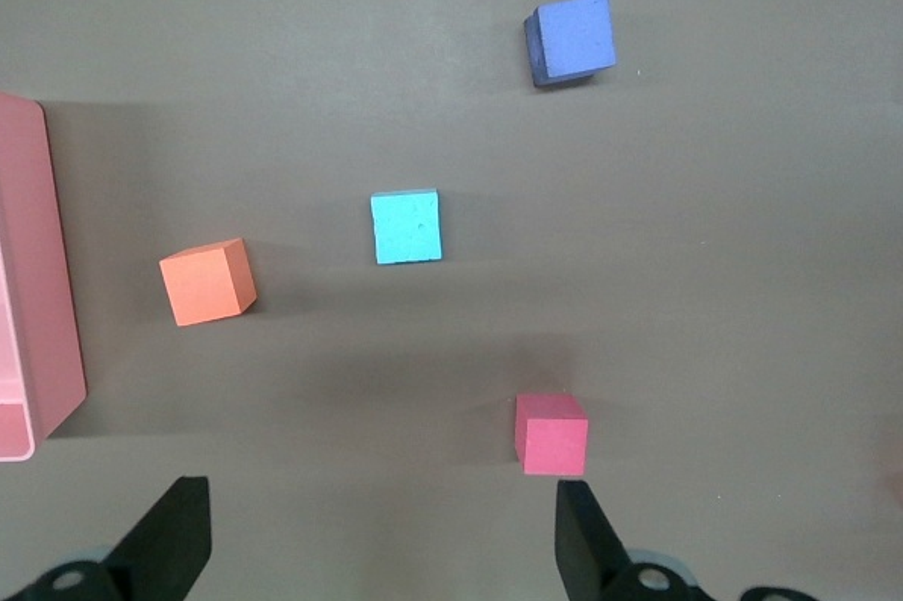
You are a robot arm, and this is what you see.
**If you average the pixel positions of the blue block near (406, 215) and the bottom block near (550, 420), is the result to the right or left of the bottom block near (550, 420)?**
left

**Scanning the photo from right to left, which object comes up first: the blue block near (406, 215) or the bottom block near (550, 420)?**
the bottom block

